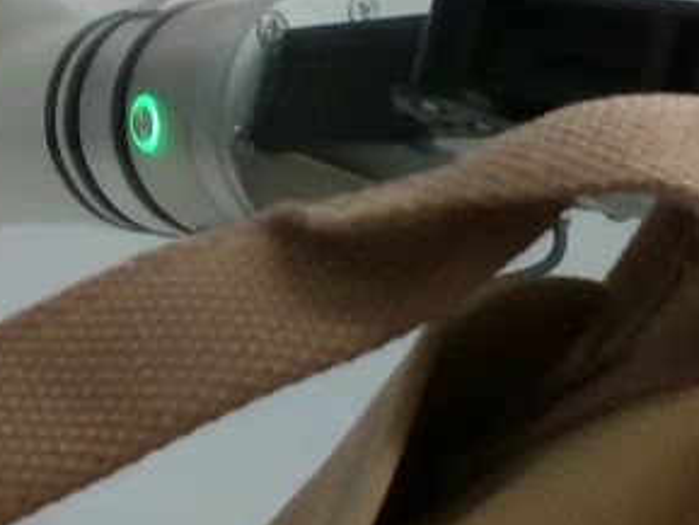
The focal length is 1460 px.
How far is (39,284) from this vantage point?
2.750 ft

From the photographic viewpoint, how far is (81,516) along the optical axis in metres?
0.866

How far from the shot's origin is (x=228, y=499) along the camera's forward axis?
2.908ft

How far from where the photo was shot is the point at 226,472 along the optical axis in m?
0.880
